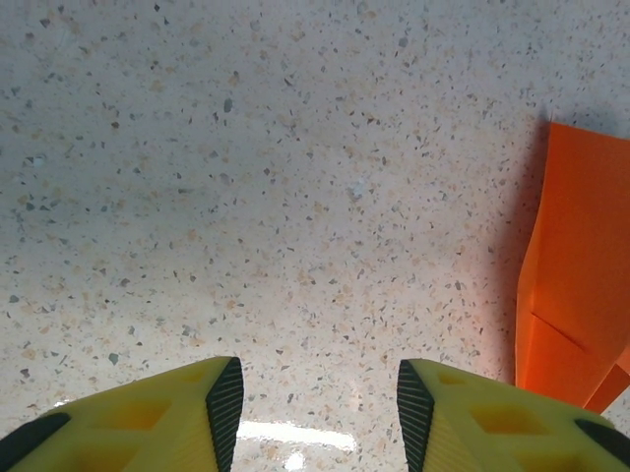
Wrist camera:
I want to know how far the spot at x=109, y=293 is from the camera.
0.140 metres
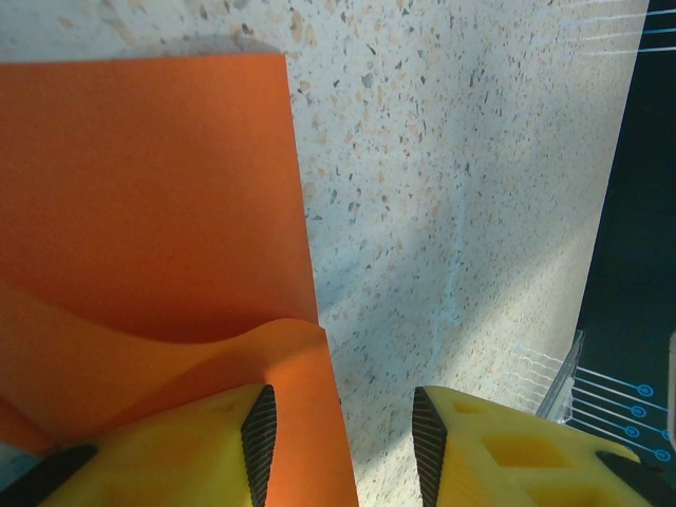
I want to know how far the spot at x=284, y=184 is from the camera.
0.088 metres
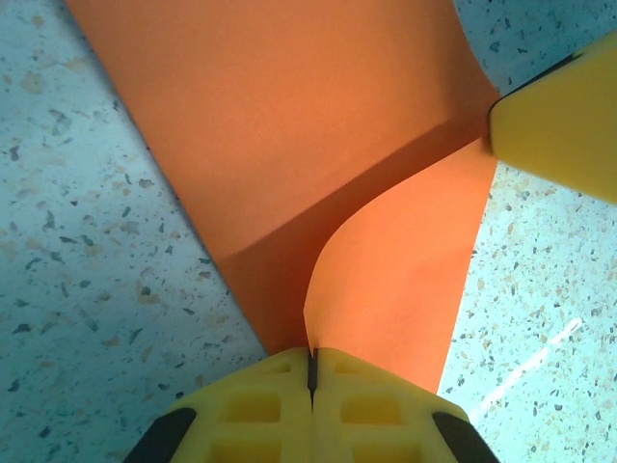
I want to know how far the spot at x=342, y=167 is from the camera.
0.097 metres
